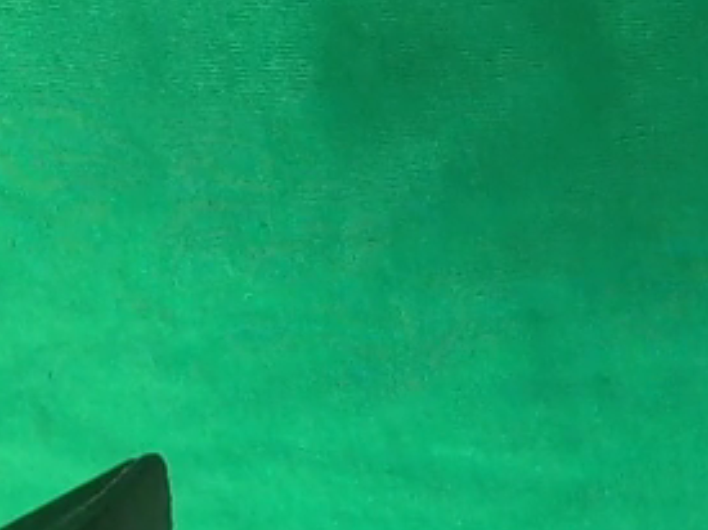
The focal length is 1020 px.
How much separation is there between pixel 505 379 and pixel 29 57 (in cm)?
10.0

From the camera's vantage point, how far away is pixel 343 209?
17.7cm

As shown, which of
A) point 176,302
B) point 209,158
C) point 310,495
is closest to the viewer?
point 209,158

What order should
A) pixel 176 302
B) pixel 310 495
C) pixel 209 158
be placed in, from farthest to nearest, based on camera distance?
pixel 310 495
pixel 176 302
pixel 209 158

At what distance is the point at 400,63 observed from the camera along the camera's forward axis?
0.157 m

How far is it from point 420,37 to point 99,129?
0.060m

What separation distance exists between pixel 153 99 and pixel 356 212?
0.125 feet

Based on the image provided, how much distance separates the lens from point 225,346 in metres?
0.204

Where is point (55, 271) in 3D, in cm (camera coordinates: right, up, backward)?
(-5.8, -0.2, -20.4)

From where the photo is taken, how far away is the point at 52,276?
0.672 ft

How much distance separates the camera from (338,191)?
175mm

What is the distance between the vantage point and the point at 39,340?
21.8cm

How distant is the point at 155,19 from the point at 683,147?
0.084m

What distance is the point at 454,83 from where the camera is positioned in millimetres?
157

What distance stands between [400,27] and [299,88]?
2.0 centimetres

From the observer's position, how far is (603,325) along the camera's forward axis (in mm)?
177

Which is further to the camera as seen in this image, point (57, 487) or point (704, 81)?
point (57, 487)

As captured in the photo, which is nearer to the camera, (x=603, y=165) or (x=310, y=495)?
(x=603, y=165)

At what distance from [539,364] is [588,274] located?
2.3 centimetres

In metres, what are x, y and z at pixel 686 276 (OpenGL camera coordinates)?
(0.056, -0.002, -0.166)

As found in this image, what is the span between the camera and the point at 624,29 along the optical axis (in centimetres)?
14.4

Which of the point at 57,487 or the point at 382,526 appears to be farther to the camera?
the point at 57,487

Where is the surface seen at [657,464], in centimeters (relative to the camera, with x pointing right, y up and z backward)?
(6.0, -3.9, -19.3)
